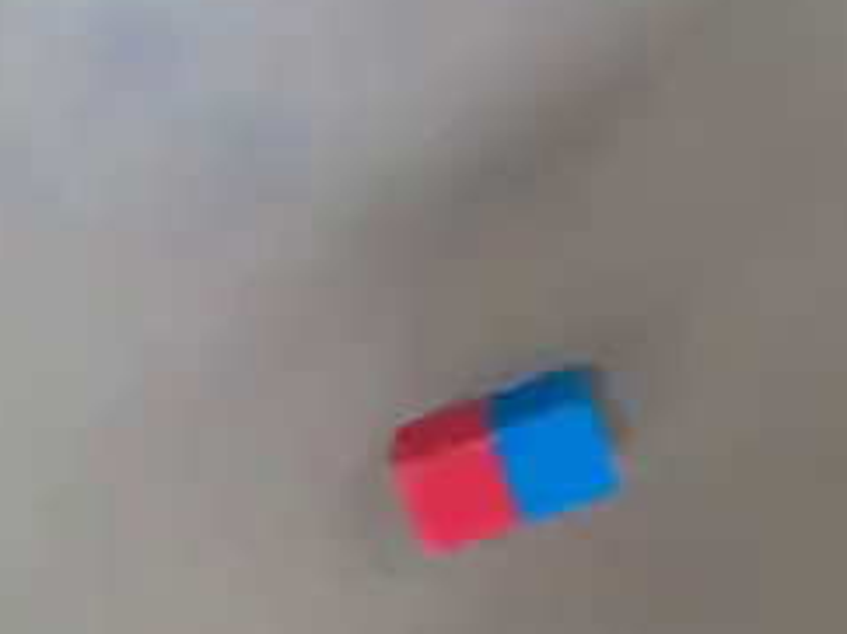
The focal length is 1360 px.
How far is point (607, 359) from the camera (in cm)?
48.3
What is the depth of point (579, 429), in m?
0.450
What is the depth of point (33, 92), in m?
0.452
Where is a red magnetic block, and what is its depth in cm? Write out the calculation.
Position in the image: (453, 478)
Opposite edges: (434, 415), (470, 543)
Size in the image = √((470 - 434)² + (543 - 415)²) = 133 px
Actual size ≈ 4.5 cm
Depth = focal length × actual size / size in the image = 1360 × 4.5 / 133 = 46.0 cm
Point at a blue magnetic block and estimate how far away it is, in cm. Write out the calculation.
Position in the image: (554, 439)
Opposite edges: (532, 379), (573, 502)
Size in the image = √((573 - 532)² + (502 - 379)²) = 130 px
Actual size ≈ 4.4 cm
Depth = focal length × actual size / size in the image = 1360 × 4.4 / 130 = 46.0 cm
